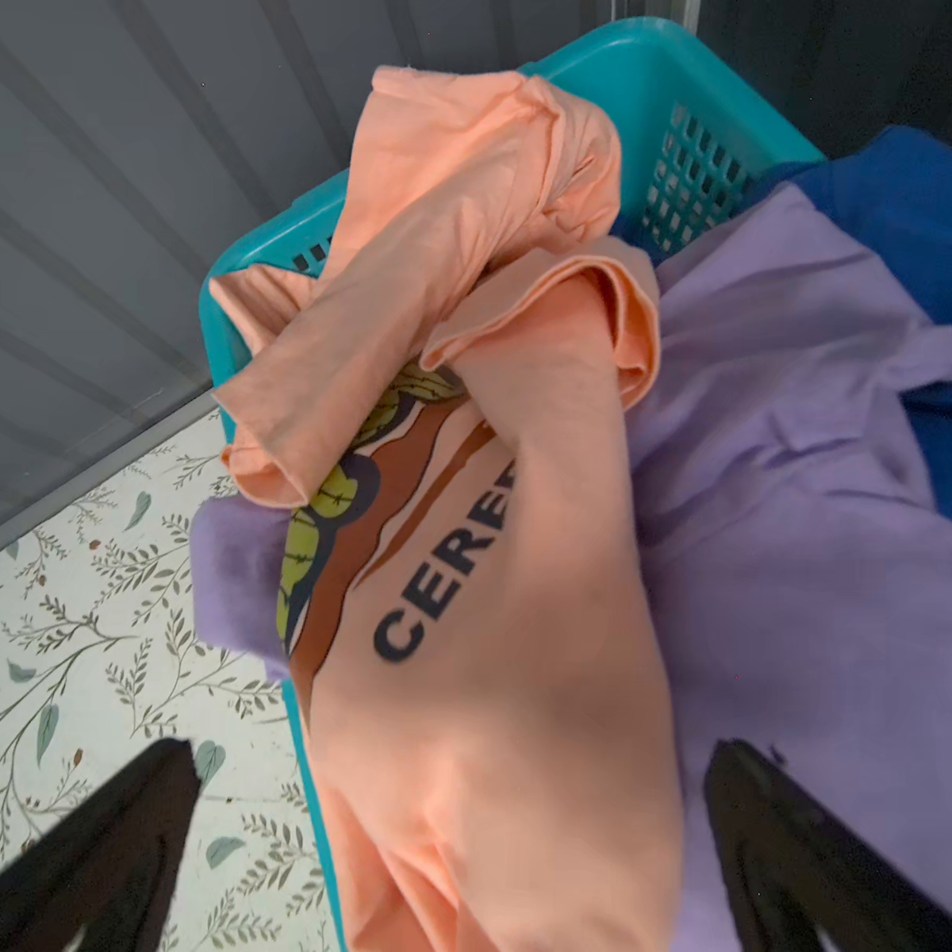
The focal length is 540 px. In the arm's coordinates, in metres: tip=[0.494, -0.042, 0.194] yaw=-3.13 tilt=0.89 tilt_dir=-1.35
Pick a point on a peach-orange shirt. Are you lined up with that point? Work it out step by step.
Peach-orange shirt: pixel (526, 577)
Going straight down, the gripper lands at: (481, 754)
Offset right in the image ≈ 0.013 m
Offset up in the image ≈ 0.035 m
Image right, in the arm's axes = (cos(yaw), sin(yaw)) = (cos(-3.13), sin(-3.13)) = (-1.000, -0.012)
Image up, in the arm's axes = (-sin(yaw), cos(yaw)) = (0.012, -1.000)
Move = offset right × image right + offset up × image up = 0.013 × (-1.000, -0.012) + 0.035 × (0.012, -1.000) = (-0.013, -0.035) m
Goal = tip + move = (0.494, -0.042) + (-0.013, -0.035) = (0.481, -0.077) m
Distance to move = √((-0.013)² + (-0.035)²) = 0.037 m
Lined up (within 0.02 m)? 0.037 ≥ 0.02, so no
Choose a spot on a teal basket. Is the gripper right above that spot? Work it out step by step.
Teal basket: pixel (623, 58)
Going straight down, the gripper lands at: (481, 754)
Offset right in the image ≈ 0.069 m
Offset up in the image ≈ 0.279 m
Image right, in the arm's axes = (cos(yaw), sin(yaw)) = (cos(-3.13), sin(-3.13)) = (-1.000, -0.012)
Image up, in the arm's axes = (-sin(yaw), cos(yaw)) = (0.012, -1.000)
Move = offset right × image right + offset up × image up = 0.069 × (-1.000, -0.012) + 0.279 × (0.012, -1.000) = (-0.066, -0.280) m
Goal = tip + move = (0.494, -0.042) + (-0.066, -0.280) = (0.428, -0.322) m
Distance to move = √((-0.066)² + (-0.280)²) = 0.288 m
Lined up (within 0.02 m)? 0.288 ≥ 0.02, so no
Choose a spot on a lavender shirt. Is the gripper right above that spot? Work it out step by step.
Lavender shirt: pixel (831, 535)
Going straight down, the gripper lands at: (481, 754)
Offset right in the image ≈ 0.078 m
Offset up in the image ≈ 0.040 m
Image right, in the arm's axes = (cos(yaw), sin(yaw)) = (cos(-3.13), sin(-3.13)) = (-1.000, -0.012)
Image up, in the arm's axes = (-sin(yaw), cos(yaw)) = (0.012, -1.000)
Move = offset right × image right + offset up × image up = 0.078 × (-1.000, -0.012) + 0.040 × (0.012, -1.000) = (-0.078, -0.041) m
Goal = tip + move = (0.494, -0.042) + (-0.078, -0.041) = (0.416, -0.083) m
Distance to move = √((-0.078)² + (-0.041)²) = 0.088 m
Lined up (within 0.02 m)? 0.088 ≥ 0.02, so no
